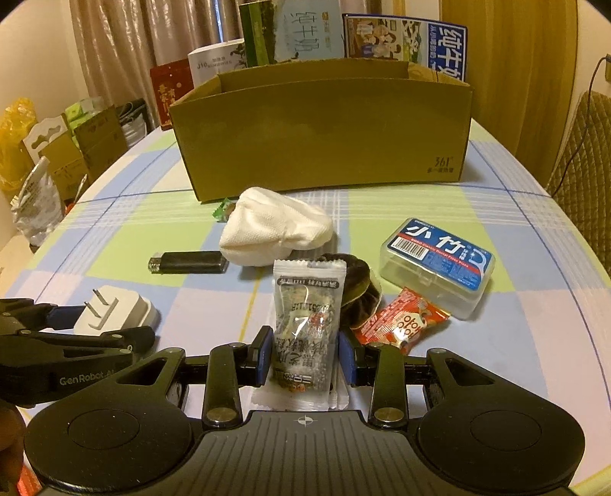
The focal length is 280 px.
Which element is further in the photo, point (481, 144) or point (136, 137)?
point (136, 137)

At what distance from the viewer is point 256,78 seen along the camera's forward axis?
1.311ft

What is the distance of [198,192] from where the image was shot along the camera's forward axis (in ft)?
1.070

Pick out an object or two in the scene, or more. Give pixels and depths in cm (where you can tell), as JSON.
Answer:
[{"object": "clear floss box", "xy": [435, 263]}, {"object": "charger", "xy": [115, 313], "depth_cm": 18.2}, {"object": "clear snack packet", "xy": [306, 317]}, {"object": "brown scrunchie", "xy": [359, 294], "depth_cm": 18.3}, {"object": "red packet", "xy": [405, 324], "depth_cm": 17.5}, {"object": "open cardboard box", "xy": [321, 134], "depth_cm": 27.8}]

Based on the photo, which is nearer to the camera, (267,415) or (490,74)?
(267,415)

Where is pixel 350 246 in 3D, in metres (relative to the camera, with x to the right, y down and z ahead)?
(0.042, -0.016, 0.259)

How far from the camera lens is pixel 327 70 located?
0.392m

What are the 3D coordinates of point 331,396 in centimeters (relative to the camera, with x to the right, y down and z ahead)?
(1.3, 6.4, 12.8)

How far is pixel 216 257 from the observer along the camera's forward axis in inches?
9.80

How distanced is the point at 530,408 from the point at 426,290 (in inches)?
6.04

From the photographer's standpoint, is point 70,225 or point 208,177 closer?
point 208,177

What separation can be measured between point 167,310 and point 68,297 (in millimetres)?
150

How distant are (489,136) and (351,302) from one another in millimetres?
509

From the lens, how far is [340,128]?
0.274 metres

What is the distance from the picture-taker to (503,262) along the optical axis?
0.732 feet

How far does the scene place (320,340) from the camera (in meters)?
0.129

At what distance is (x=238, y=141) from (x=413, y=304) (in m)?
0.235

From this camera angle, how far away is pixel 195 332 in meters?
0.203
